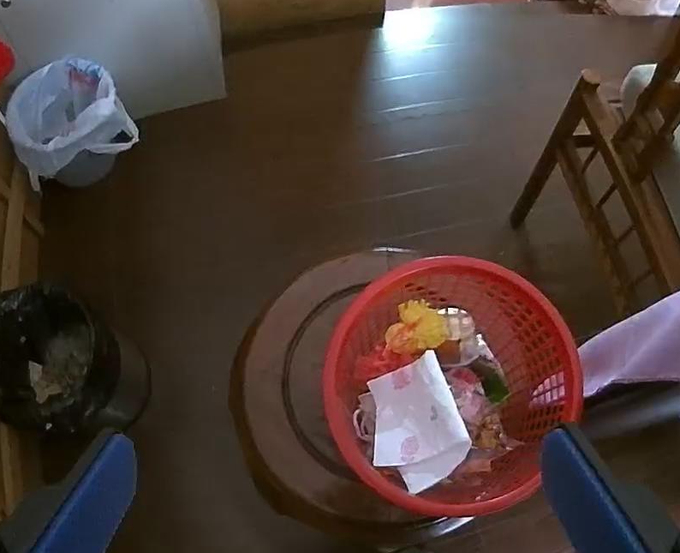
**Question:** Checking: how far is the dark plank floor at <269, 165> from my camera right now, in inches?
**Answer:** 46.3 in.

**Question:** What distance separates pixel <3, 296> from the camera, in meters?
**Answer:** 0.762 m.

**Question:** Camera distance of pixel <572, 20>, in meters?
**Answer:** 1.448 m.

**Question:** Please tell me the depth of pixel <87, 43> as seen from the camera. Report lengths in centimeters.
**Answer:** 96.0 cm.

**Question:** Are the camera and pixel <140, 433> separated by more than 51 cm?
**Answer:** Yes.

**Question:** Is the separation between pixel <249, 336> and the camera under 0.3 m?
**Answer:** No.

